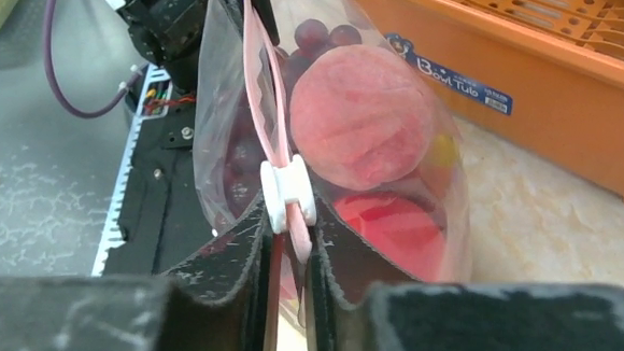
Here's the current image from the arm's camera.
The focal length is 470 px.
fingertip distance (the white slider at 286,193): 0.03 metres
